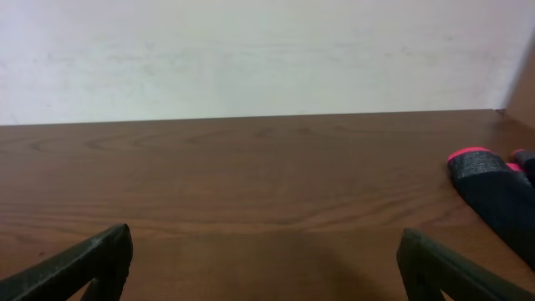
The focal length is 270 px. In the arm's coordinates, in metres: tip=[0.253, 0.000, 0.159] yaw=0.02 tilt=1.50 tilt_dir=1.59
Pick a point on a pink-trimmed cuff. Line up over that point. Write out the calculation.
Pink-trimmed cuff: pixel (472, 157)
Going straight down, the gripper lands: below the picture
Offset right in the picture ≈ 0.274 m
Offset up in the picture ≈ 0.252 m
Picture right, in the arm's axes = (cos(yaw), sin(yaw)) = (cos(0.02), sin(0.02)) = (1.000, 0.020)
Picture up, in the arm's axes = (-sin(yaw), cos(yaw)) = (-0.020, 1.000)
Move = offset right · picture right + offset up · picture up = 0.274 · (1.000, 0.020) + 0.252 · (-0.020, 1.000) = (0.269, 0.257) m
Target = tip + move = (0.253, 0.000) + (0.269, 0.257) = (0.522, 0.257) m
Distance to move = √(0.269² + 0.257²) = 0.372 m
Lined up before the move (within 0.02 m)? 0.372 ≥ 0.02, so no
